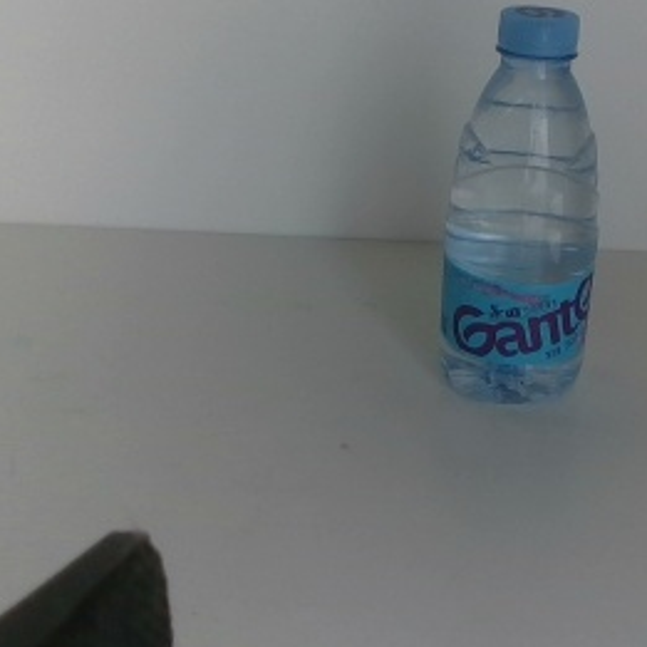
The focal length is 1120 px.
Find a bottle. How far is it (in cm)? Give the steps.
Pixel: (524, 182)
Opposite edges: (513, 403), (531, 9)
Size in pixels = √((531 − 513)² + (403 − 9)²) = 394 px
Physical size ≈ 16.9 cm
Depth = focal length × physical size ÷ size in pixels = 1120 × 16.9 ÷ 394 = 48.0 cm
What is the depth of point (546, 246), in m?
0.477
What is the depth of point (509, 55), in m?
0.467
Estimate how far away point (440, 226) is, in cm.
66.6
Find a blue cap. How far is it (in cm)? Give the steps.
Pixel: (536, 26)
Opposite edges: (499, 32), (578, 32)
Size in pixels = 578 − 499 = 79 px
Physical size ≈ 3.3 cm
Depth = focal length × physical size ÷ size in pixels = 1120 × 3.3 ÷ 79 = 46.8 cm
